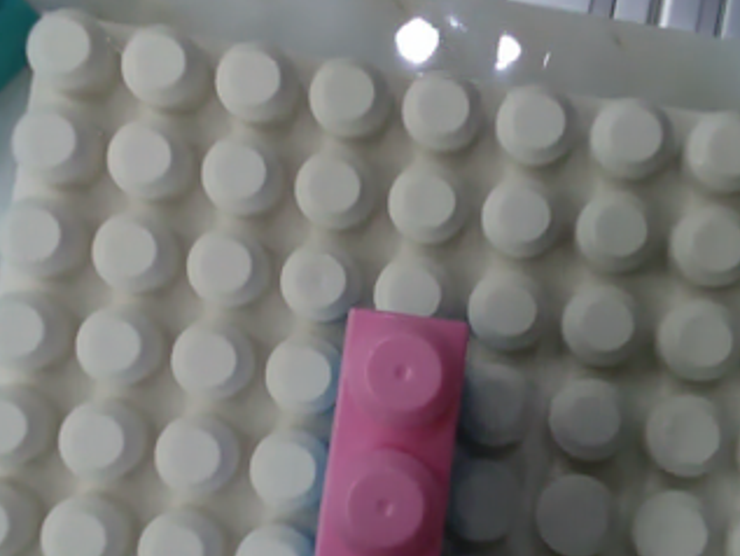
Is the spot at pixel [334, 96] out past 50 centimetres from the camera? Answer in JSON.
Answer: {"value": false}
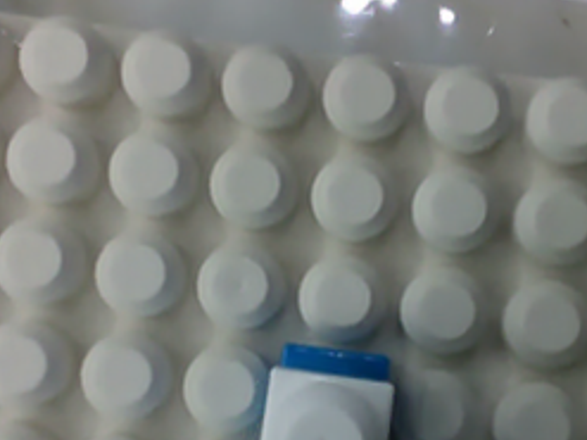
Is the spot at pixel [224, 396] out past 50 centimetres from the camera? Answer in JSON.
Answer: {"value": false}
